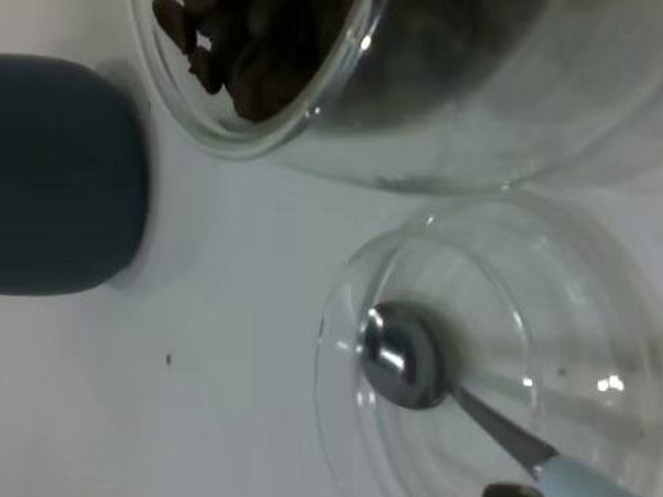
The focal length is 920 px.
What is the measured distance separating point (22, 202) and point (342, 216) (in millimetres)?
128

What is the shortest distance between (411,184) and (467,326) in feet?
0.13

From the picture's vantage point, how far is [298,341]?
0.916ft

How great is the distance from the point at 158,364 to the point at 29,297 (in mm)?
155

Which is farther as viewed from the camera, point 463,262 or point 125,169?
point 125,169

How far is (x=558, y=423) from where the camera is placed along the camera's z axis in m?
0.20

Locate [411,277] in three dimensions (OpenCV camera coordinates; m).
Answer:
(0.020, 0.007, 0.236)

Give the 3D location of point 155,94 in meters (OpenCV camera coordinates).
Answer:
(-0.065, -0.057, 0.350)

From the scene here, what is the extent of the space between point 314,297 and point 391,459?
55mm

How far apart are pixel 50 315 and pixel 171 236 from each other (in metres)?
0.14

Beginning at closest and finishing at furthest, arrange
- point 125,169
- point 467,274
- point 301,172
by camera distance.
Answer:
point 467,274
point 301,172
point 125,169

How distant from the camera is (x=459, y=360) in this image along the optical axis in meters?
0.22

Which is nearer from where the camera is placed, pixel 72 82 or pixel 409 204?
pixel 409 204

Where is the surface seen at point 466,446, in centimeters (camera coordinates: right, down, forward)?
(3.3, 4.8, 22.1)

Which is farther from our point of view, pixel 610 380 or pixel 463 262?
pixel 463 262

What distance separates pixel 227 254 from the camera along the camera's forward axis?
0.31m

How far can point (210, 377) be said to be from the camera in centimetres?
32.6

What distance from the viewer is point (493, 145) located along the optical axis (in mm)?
212

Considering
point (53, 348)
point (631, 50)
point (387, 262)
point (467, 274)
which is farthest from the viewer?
point (53, 348)

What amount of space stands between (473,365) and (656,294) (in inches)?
2.06

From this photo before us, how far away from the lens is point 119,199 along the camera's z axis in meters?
0.35

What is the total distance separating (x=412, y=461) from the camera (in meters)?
0.24

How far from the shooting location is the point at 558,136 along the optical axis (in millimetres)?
197
